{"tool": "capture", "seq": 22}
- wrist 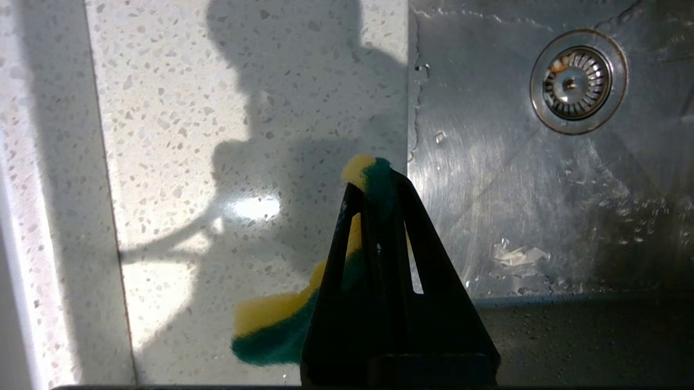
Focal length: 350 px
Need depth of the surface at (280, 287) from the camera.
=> Close to 200 millimetres.
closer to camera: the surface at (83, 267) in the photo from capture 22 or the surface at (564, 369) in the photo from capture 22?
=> The surface at (83, 267) in the photo from capture 22 is closer to the camera.
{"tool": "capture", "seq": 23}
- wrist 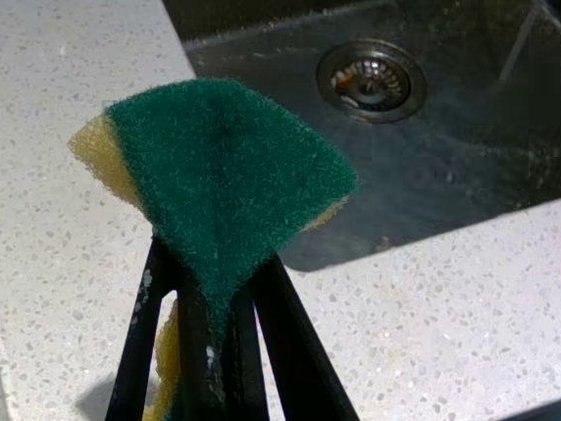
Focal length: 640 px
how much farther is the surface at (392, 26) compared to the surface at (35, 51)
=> by 406 millimetres
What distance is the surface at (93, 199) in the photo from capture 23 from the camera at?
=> That's 317 millimetres.
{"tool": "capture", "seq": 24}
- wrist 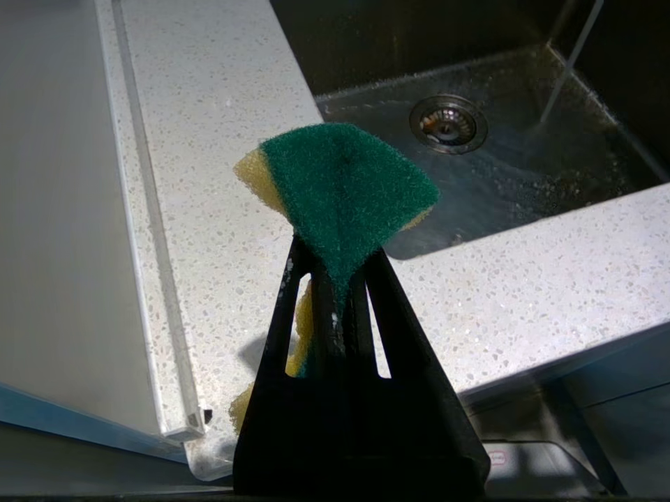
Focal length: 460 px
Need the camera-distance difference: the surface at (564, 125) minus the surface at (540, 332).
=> Approximately 392 millimetres.
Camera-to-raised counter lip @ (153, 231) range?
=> Depth: 305 millimetres.
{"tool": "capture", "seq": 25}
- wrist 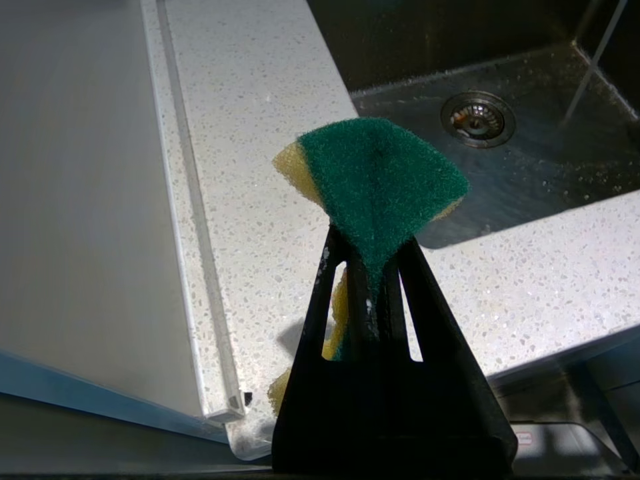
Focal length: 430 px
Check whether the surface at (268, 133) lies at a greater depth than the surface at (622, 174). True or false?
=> false
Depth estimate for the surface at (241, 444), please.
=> Maybe 260 millimetres.
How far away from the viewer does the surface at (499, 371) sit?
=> 278 millimetres from the camera.
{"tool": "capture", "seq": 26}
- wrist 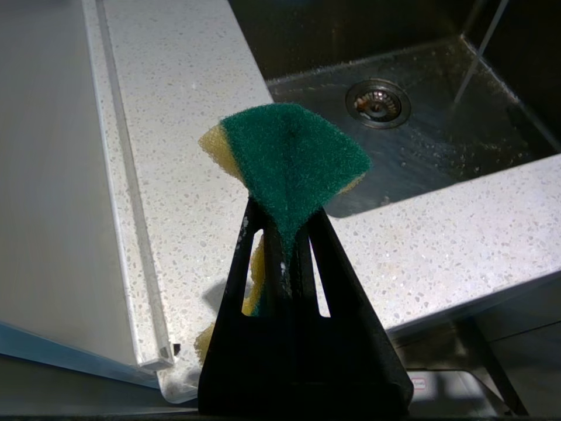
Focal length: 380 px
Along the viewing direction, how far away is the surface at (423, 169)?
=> It's about 627 millimetres away.
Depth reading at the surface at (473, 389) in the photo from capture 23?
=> Approximately 313 millimetres.
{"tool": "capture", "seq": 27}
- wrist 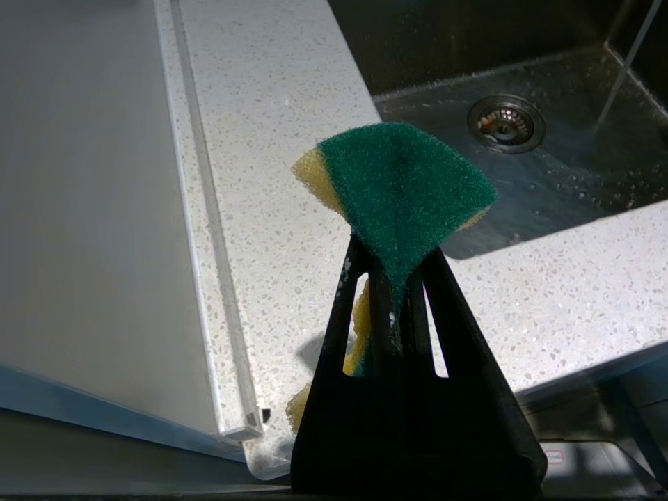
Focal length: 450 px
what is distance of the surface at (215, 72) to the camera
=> Somewhere near 382 millimetres.
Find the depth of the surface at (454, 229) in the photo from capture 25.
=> Its depth is about 569 millimetres.
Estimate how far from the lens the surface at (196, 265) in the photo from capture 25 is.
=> It's about 302 millimetres away.
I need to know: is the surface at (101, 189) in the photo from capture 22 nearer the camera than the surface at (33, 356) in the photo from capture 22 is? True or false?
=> false
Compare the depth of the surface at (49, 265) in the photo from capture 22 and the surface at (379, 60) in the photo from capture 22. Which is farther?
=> The surface at (379, 60) in the photo from capture 22 is the more distant one.
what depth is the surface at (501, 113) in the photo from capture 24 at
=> It's roughly 707 millimetres from the lens.
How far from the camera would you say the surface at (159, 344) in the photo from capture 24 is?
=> That's 267 millimetres.
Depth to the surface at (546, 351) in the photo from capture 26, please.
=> Depth: 851 millimetres.
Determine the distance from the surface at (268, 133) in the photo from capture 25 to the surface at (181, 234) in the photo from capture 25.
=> I get 110 millimetres.
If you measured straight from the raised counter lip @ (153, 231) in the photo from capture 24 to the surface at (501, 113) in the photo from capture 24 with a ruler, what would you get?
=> I'd say 580 millimetres.
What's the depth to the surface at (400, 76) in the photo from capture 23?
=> Estimated at 724 millimetres.
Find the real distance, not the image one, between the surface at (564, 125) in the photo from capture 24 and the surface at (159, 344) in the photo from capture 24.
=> Straight line: 669 millimetres.
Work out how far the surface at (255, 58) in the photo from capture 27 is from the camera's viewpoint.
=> Approximately 390 millimetres.
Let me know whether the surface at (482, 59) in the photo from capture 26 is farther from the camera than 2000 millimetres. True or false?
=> false
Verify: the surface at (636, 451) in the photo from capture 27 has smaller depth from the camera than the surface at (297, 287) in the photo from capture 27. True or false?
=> false
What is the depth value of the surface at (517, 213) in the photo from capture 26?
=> Maybe 346 millimetres.
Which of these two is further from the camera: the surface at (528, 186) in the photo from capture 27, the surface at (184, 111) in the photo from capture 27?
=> The surface at (528, 186) in the photo from capture 27 is the more distant one.
